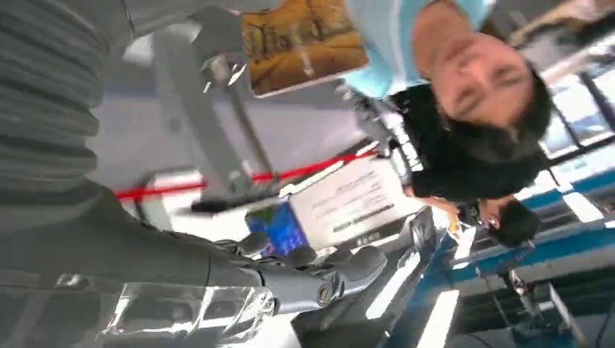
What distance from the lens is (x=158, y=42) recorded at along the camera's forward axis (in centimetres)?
151.2

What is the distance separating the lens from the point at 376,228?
5007 mm

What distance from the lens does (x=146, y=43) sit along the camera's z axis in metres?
1.536

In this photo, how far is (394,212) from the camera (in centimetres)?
496.2

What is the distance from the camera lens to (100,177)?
2.450 meters

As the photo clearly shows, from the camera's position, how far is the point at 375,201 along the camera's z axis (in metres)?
5.085
